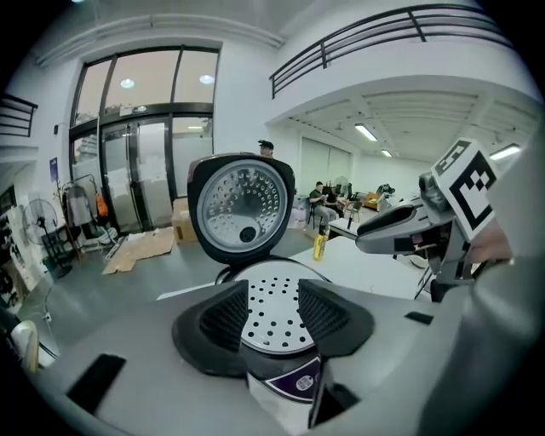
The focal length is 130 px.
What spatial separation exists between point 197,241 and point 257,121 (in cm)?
292.8

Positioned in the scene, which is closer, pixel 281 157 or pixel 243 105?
pixel 243 105

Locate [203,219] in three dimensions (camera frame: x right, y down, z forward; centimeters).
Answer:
(-14.4, 0.3, 24.9)

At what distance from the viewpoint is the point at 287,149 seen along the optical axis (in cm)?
323.2

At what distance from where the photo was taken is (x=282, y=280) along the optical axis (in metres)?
0.337

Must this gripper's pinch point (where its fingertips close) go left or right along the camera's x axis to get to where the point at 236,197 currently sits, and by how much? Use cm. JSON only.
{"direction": "left", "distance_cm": 9.0}

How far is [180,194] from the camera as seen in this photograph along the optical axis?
97.97 inches

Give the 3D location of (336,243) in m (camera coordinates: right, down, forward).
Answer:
(0.428, 0.176, 0.806)

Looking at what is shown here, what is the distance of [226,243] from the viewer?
1.002ft

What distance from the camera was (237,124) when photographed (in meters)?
2.430

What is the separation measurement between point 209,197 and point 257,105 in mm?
3428

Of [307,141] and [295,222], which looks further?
[307,141]

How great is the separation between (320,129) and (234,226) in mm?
4648

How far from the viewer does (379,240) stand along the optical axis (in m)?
0.130

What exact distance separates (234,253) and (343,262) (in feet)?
1.933

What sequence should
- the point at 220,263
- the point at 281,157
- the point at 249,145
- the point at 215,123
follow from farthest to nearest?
the point at 281,157 → the point at 249,145 → the point at 215,123 → the point at 220,263

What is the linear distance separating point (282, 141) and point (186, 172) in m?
2.461

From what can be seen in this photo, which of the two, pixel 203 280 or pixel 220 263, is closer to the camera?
pixel 203 280

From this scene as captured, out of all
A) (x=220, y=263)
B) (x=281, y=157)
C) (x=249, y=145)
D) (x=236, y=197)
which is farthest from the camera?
(x=281, y=157)

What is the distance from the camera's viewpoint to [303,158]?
3682mm

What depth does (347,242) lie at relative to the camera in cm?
82.0

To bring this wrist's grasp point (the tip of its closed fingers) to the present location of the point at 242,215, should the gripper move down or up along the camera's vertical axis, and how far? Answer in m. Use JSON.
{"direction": "up", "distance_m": 0.058}

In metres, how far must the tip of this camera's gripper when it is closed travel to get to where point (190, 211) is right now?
0.206

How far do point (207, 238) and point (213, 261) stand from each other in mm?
1734

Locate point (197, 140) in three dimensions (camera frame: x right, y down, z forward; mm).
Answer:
(-1635, -1679, 2322)

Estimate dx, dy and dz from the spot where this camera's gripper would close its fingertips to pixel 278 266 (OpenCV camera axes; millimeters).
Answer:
(6, 87, 243)

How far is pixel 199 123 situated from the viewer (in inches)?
86.88
